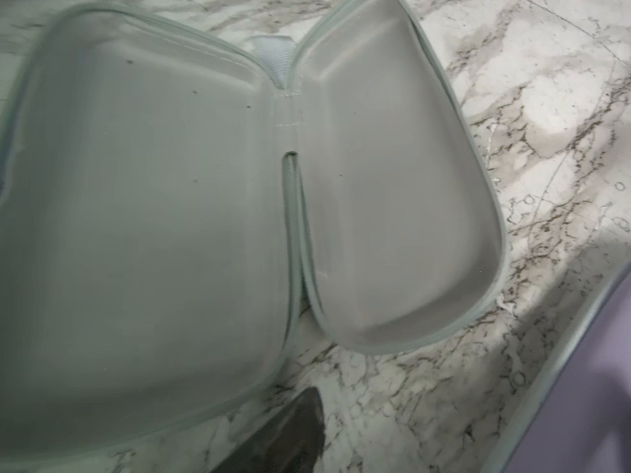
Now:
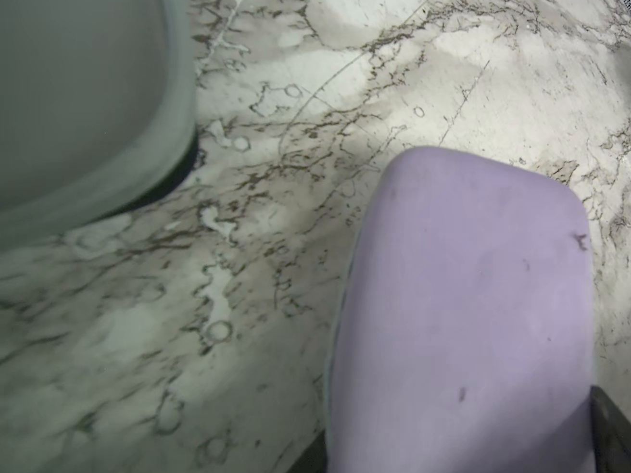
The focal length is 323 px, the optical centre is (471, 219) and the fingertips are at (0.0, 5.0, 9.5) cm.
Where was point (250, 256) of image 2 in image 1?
[526, 326]
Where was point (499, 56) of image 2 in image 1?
out of view
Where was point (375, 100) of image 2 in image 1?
[583, 188]
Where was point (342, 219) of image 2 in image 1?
[578, 291]
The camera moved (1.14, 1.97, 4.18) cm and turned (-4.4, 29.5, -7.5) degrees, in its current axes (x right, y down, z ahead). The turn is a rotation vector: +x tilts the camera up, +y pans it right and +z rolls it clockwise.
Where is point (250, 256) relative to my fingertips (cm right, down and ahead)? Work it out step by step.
In image 1: (526, 326)
Lens distortion: small
Corrected for the turn = (526, 326) rotated by (4.4, -29.5, 7.5) degrees = (342, 299)
Parallax in x = 342 - 250 = 92 px
Pixels from centre = 342 - 471 = -129 px
Depth = (focal length * move right - pixels from centre * move ahead) / parallax = (323 * 1.14 - (-129) * 4.18) / 92 = (368.22 - (-539.22)) / 92 = 907.44 / 92 = 9.9 cm
Right of the camera = (x - centre x) * depth / focal length = (250 - 471) * 9.9 / 323 = -6.8 cm
Down from the camera = (y - centre y) * depth / focal length = (256 - 219) * 9.9 / 323 = 1.1 cm
Offset = (right, down, depth) - fingertips = (-6.8, 1.1, 9.9) - (0.0, 5.0, 9.5) = (-6.8, -3.9, 0.4) cm
If I closed now, would that point be between the fingertips? no
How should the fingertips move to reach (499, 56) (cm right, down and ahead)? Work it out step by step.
In image 1: out of view, so can't triangulate
Depth by eye: about 20.3 cm
Right of the camera: about 1.8 cm
Down from the camera: about -9.6 cm
Offset = (right, down, depth) - fingertips = (1.8, -9.6, 20.3) - (0.0, 5.0, 9.5) = (1.8, -14.6, 10.8) cm
If I closed now, would that point be between the fingertips? no
